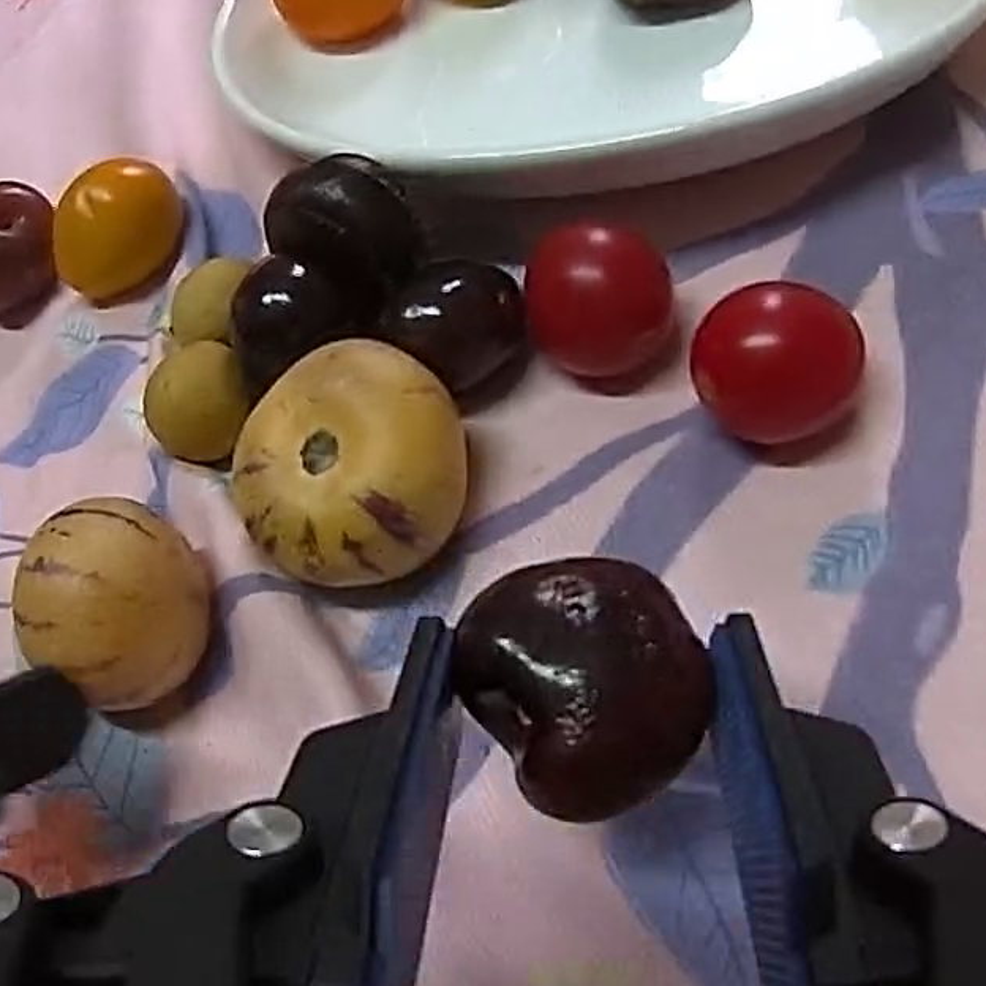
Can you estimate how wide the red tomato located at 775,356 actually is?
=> 3.1 centimeters
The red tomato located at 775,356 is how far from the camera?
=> 17.0 centimeters
